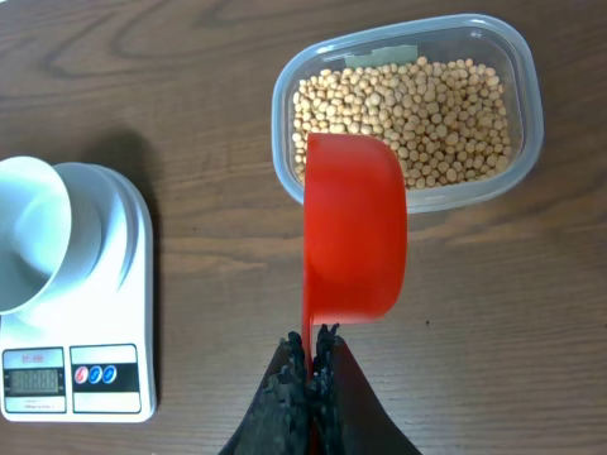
* **camera range to pixel 536,319:** 10.8 inches
* **pixel 520,389 distance from viewpoint:** 10.6 inches
* **line length pixel 487,97 to pixel 567,253:** 4.7 inches
* **pixel 520,389 / pixel 536,319 distance:** 1.9 inches
* **pixel 562,416 z distance from camera:** 10.3 inches
* **distance from camera to pixel 583,152:** 11.2 inches
